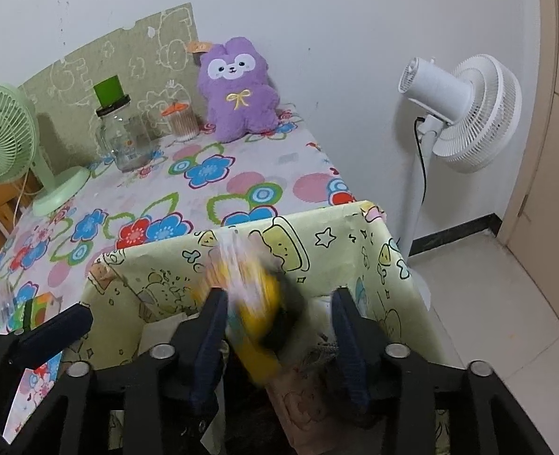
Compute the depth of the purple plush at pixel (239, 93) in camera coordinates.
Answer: 469 mm
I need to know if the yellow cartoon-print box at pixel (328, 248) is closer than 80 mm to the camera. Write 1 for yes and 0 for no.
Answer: 0
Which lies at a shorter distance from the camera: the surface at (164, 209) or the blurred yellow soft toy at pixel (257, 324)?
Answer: the blurred yellow soft toy at pixel (257, 324)
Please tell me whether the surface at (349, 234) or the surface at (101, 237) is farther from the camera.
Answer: the surface at (101, 237)
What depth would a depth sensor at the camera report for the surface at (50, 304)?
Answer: 259 mm
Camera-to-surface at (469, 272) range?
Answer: 1000 mm
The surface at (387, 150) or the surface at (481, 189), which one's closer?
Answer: the surface at (387, 150)
